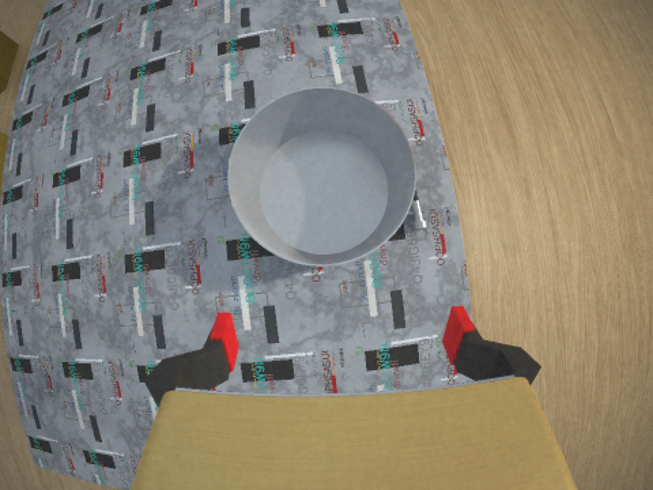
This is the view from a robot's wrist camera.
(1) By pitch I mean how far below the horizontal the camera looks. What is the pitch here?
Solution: 84°
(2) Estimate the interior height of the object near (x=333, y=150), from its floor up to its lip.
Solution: 8.2 cm
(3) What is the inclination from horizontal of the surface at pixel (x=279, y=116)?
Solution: 83°
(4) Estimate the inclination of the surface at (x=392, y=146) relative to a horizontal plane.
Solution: 81°
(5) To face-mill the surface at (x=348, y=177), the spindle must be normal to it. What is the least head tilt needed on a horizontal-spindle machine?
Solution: 90°
